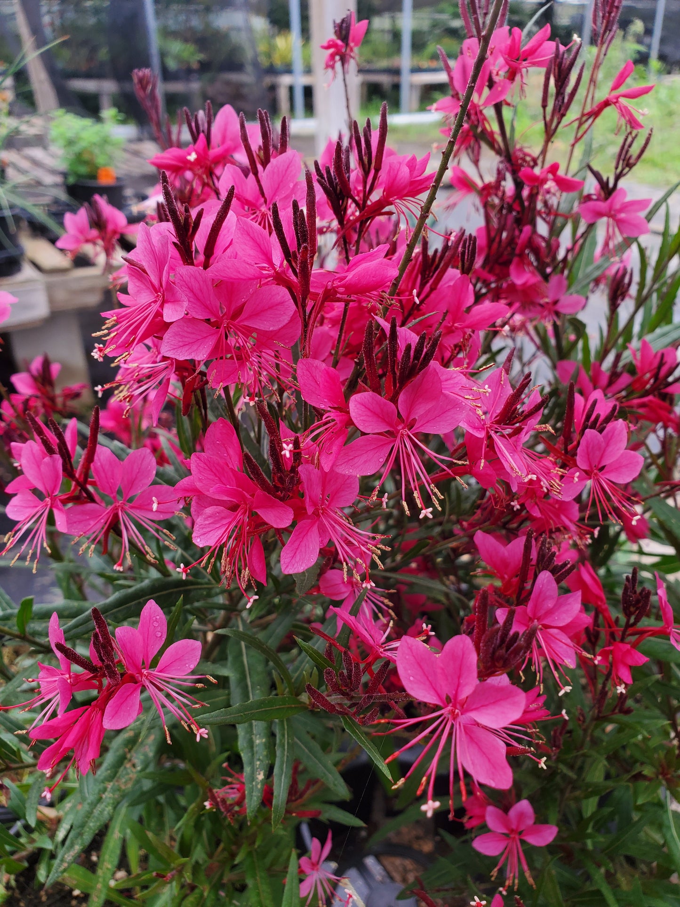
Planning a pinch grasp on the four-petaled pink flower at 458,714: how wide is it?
Approximately 3.9 cm.
